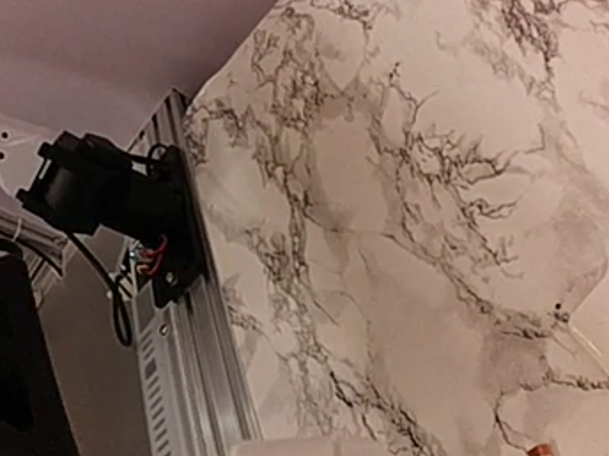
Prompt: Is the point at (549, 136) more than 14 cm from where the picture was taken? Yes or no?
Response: Yes.

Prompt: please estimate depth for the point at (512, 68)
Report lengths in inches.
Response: 14.1 in.

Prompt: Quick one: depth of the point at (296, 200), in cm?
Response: 46.8 cm.

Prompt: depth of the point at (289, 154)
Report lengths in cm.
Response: 50.1 cm.

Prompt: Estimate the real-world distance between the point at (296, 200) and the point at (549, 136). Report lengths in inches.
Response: 8.2 in.

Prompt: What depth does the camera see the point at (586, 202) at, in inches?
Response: 11.3 in.

